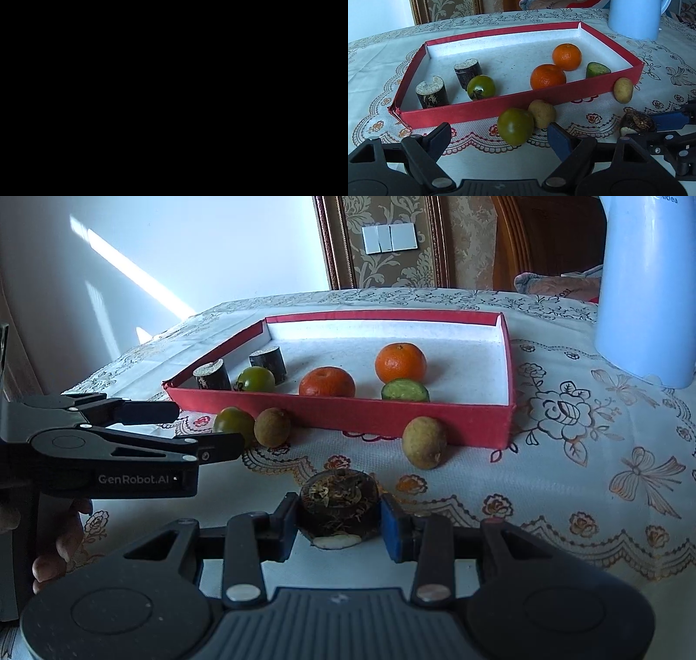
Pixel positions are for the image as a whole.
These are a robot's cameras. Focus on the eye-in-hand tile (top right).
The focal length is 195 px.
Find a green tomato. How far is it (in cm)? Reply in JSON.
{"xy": [481, 87], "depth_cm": 21.2}
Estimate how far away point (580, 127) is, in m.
0.18
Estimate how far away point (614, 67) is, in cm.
27.3
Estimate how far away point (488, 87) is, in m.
0.21
